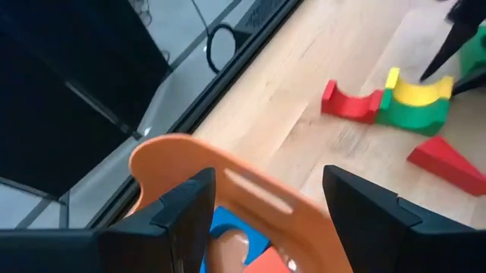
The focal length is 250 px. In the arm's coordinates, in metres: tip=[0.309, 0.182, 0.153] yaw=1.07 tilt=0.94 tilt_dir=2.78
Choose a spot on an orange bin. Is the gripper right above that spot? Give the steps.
Orange bin: pixel (227, 186)
Going straight down, the gripper lands at: (286, 242)
Gap right in the image ~ -0.046 m
Gap up in the image ~ 0.040 m
Image right, in the arm's axes = (cos(yaw), sin(yaw)) = (cos(1.07), sin(1.07)) = (0.480, 0.877)
Image up, in the arm's axes = (-sin(yaw), cos(yaw)) = (-0.877, 0.480)
Move = gap right * image right + gap up * image up = -0.046 * (0.480, 0.877) + 0.040 * (-0.877, 0.480) = (-0.057, -0.021) m
New position = tip + move = (0.309, 0.182) + (-0.057, -0.021) = (0.252, 0.161) m
Distance to move = sqrt((-0.057)**2 + (-0.021)**2) = 0.061 m
Lined up (within 0.02 m)? 0.061 >= 0.02, so no
